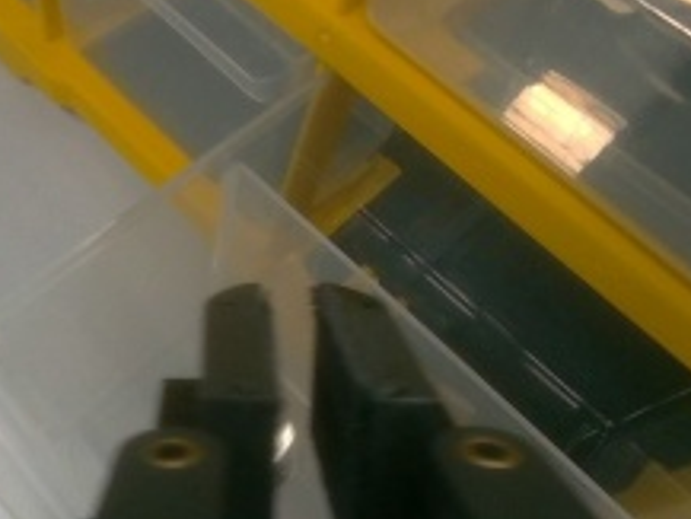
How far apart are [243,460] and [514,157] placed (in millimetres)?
92

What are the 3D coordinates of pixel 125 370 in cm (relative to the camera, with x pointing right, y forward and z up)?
(-7.2, 21.7, -3.6)

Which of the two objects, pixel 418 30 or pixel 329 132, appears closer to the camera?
pixel 418 30

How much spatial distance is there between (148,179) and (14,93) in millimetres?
73

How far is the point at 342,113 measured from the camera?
0.177 m

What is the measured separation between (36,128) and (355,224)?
0.129m

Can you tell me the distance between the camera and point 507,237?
0.252 m

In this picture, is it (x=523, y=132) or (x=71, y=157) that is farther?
(x=71, y=157)

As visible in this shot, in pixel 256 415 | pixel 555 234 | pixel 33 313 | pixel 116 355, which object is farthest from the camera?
pixel 116 355

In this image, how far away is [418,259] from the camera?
0.251 meters

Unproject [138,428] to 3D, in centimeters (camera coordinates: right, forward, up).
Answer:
(-6.5, 20.9, -5.3)

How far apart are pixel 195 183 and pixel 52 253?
0.115 metres

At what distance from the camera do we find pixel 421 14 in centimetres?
14.2

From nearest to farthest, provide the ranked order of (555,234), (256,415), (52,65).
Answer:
(256,415) < (555,234) < (52,65)

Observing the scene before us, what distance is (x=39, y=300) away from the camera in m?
0.121

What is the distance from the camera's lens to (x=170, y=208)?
0.462 feet

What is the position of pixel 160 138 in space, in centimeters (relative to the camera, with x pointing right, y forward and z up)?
(-6.6, 24.2, 4.3)

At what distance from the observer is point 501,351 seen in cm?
24.4

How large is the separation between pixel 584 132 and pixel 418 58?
3.5 centimetres

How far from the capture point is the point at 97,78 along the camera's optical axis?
0.817ft

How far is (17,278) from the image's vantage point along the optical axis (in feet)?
0.735

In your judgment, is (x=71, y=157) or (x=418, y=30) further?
(x=71, y=157)
